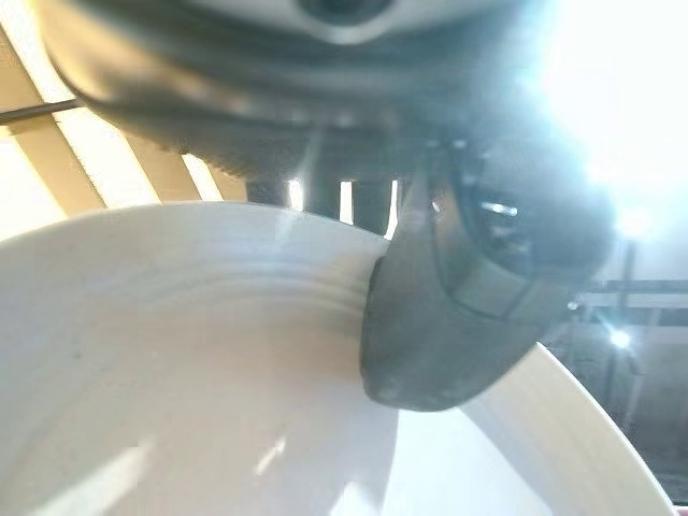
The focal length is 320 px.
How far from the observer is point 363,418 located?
0.078 meters

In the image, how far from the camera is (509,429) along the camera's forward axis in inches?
3.26

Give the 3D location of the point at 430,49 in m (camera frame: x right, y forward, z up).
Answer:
(0.012, 0.052, 0.036)

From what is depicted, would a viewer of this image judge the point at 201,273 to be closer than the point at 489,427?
Yes

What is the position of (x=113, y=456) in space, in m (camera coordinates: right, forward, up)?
(-0.044, 0.061, -0.033)

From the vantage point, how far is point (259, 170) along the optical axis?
0.212ft

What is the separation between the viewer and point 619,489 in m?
0.074

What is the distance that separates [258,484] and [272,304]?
0.124 feet

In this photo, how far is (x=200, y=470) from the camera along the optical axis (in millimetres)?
63

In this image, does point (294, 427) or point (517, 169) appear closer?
point (517, 169)

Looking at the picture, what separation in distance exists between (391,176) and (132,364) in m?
0.061

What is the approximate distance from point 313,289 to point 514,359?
0.127 feet

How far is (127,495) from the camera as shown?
0.066 m

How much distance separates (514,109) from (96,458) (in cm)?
9.6

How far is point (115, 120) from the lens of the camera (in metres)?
0.061

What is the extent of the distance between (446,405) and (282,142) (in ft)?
0.201

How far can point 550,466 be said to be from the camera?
81mm

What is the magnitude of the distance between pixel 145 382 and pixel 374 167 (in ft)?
0.196

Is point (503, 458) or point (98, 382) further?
point (503, 458)

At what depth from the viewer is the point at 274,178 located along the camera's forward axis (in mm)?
67

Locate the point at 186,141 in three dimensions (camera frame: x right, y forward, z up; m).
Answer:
(-0.031, 0.061, 0.024)
